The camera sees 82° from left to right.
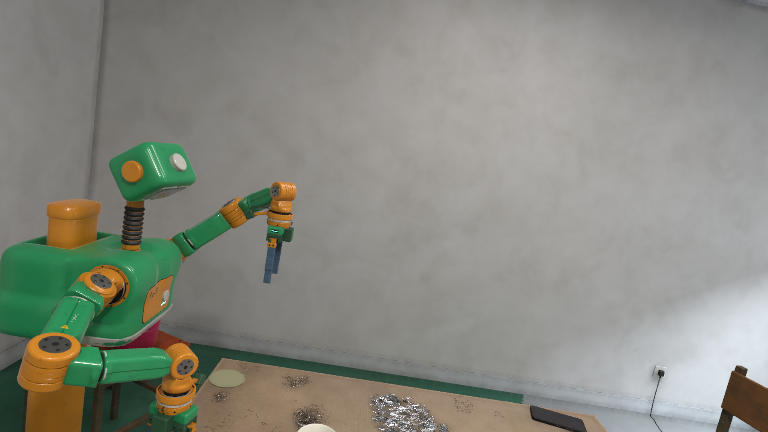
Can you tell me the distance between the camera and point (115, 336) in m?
0.98

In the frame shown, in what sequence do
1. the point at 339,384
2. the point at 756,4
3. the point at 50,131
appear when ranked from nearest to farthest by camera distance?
1. the point at 339,384
2. the point at 50,131
3. the point at 756,4

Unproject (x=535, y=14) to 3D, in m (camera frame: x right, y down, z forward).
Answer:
(0.942, -1.252, 2.751)

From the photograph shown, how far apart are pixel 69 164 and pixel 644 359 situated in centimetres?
394.1

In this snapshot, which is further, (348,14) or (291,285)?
(291,285)

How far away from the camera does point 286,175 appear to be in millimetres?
2852

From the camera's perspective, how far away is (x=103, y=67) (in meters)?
2.73

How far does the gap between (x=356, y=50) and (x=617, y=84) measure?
167.5 centimetres

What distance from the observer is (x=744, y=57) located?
9.263 ft

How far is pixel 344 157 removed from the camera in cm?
284.6

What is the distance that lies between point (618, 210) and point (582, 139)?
0.54 metres

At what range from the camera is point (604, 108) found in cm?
284.6

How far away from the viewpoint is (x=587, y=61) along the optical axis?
9.188 feet

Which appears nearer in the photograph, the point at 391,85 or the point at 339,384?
the point at 339,384

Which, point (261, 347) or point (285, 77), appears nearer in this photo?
point (285, 77)

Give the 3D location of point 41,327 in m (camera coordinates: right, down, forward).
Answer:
(-0.740, 0.241, 0.956)

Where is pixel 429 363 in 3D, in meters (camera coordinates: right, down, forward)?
(0.315, 1.022, 3.066)

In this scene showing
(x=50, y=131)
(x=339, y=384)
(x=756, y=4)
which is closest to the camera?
(x=339, y=384)

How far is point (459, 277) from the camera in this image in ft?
9.79

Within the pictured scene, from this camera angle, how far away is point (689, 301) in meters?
3.05

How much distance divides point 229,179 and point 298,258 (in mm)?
676

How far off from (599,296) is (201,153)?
281.1cm

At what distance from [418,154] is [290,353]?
5.232ft
